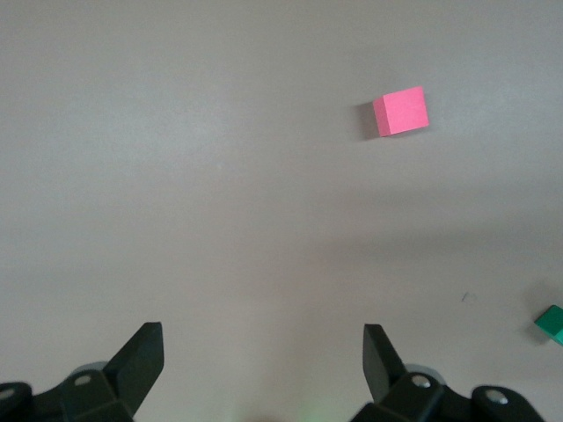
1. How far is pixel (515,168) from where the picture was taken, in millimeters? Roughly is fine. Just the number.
579
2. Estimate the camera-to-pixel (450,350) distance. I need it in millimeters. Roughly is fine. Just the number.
638
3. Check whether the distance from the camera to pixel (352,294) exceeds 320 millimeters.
yes
